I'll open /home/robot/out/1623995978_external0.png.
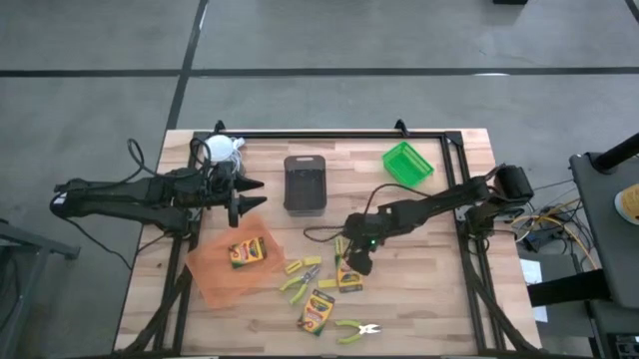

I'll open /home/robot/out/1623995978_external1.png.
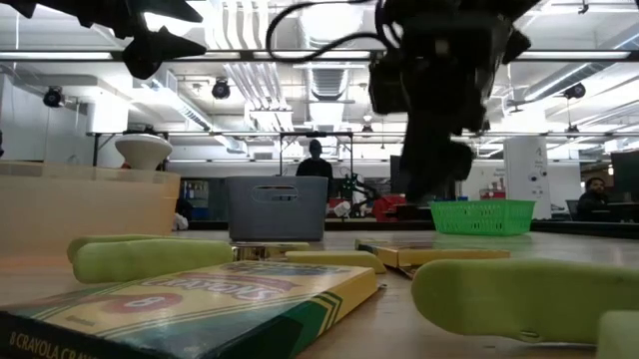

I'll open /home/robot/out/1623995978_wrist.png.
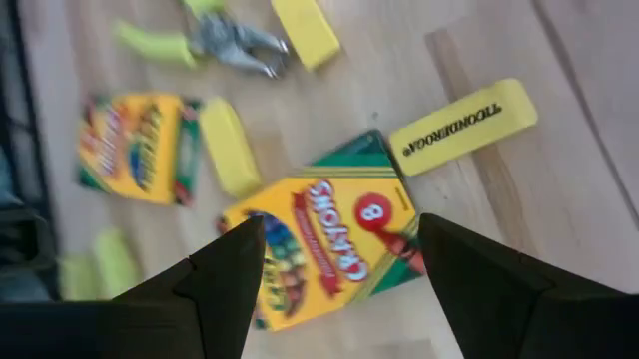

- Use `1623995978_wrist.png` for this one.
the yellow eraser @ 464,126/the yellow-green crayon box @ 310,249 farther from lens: The yellow-green crayon box
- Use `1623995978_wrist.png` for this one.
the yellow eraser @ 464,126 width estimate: 2.2 cm
